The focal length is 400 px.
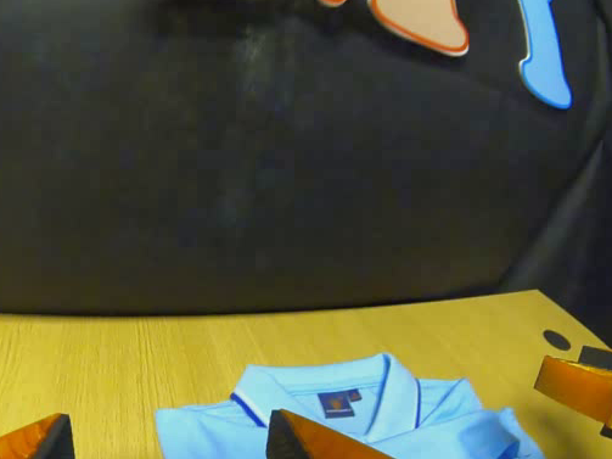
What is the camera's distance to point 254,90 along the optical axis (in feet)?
0.884

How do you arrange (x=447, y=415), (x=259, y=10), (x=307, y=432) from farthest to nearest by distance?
(x=447, y=415), (x=259, y=10), (x=307, y=432)

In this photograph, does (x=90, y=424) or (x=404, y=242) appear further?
(x=404, y=242)

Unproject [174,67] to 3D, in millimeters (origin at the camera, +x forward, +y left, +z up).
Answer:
(236, 81, 129)

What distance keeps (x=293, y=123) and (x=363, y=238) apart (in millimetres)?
147

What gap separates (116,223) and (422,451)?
0.300 metres

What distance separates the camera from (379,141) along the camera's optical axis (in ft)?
1.103

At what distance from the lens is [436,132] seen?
0.360 metres

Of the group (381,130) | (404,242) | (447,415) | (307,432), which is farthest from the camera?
(404,242)

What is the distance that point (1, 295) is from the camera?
9.81 inches

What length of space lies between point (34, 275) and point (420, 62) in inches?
15.77

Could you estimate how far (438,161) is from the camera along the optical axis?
378 mm

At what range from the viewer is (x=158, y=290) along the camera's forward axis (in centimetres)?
31.4

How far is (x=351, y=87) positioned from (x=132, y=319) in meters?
0.294

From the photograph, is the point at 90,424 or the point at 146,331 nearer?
the point at 90,424

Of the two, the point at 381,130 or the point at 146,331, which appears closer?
the point at 146,331

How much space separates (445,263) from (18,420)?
1.533ft

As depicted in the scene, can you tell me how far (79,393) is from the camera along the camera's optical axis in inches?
8.32

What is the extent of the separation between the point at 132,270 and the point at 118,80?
0.569ft

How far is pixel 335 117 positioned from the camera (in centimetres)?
30.7

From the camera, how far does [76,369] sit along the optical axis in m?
0.231

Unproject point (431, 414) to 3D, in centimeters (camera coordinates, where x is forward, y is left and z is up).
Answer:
(27.1, -11.3, -15.8)

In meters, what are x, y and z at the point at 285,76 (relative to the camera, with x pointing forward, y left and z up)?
(0.274, 0.008, 0.130)
